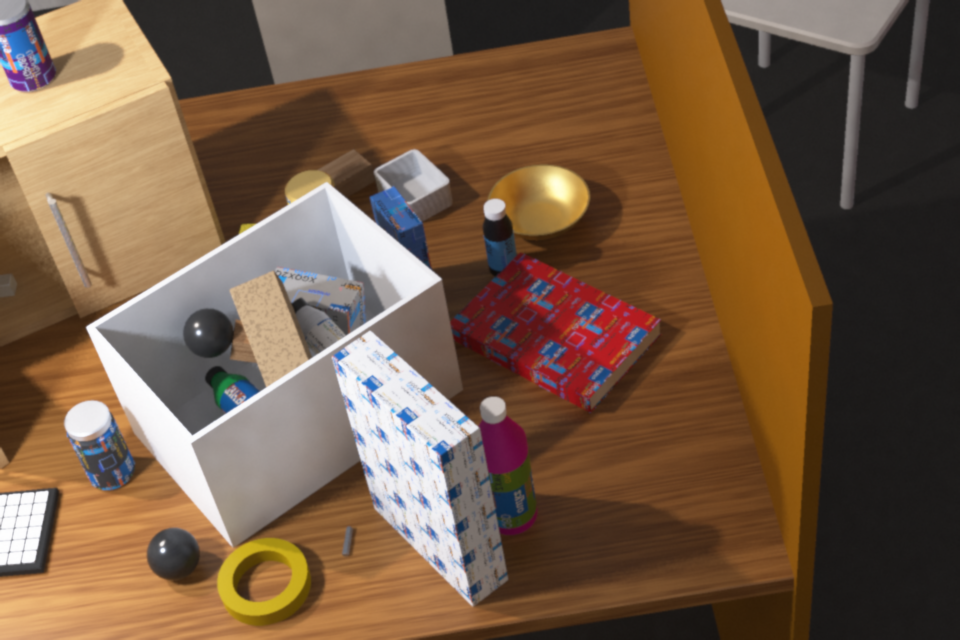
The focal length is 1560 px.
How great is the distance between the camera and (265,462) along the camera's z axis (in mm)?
1963

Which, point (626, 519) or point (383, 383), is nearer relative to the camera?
point (383, 383)

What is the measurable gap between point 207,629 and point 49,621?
0.209 m

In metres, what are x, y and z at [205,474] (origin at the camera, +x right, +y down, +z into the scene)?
(-0.334, 0.188, 1.902)

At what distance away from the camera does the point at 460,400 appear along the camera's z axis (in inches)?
84.14

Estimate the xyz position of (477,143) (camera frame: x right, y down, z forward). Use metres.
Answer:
(-0.004, -0.282, 2.493)

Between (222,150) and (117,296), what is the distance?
1.147 ft

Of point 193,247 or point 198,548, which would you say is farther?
point 193,247

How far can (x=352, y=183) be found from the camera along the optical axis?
2.432m

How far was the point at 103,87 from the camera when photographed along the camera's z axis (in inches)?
84.85

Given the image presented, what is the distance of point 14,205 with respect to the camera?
8.112 ft

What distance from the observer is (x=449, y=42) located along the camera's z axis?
142.01 inches

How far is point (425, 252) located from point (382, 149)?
39.4cm

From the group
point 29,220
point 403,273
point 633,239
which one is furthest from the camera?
point 29,220

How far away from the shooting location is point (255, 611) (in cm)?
191.6

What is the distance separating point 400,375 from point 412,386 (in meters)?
0.023

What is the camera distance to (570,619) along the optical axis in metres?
1.901
